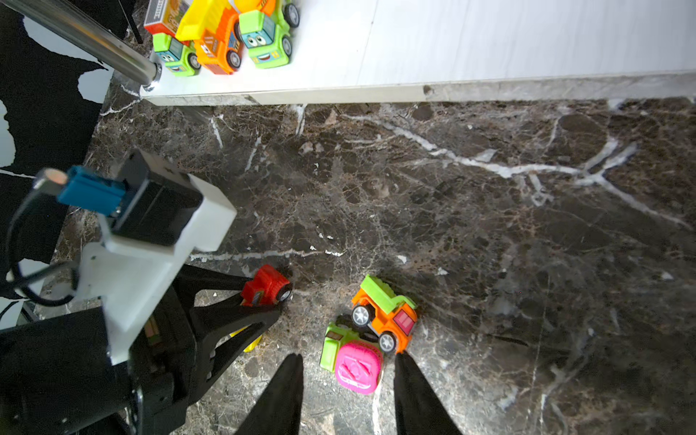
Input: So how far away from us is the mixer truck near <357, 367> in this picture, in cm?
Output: ~15.3 cm.
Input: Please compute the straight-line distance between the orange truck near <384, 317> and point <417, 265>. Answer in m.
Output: ~0.045 m.
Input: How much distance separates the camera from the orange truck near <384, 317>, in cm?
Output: ~16.0 cm.
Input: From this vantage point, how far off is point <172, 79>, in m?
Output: ~0.244 m.
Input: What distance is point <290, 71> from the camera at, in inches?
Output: ~7.0 in.
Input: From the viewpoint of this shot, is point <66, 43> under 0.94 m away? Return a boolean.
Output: True
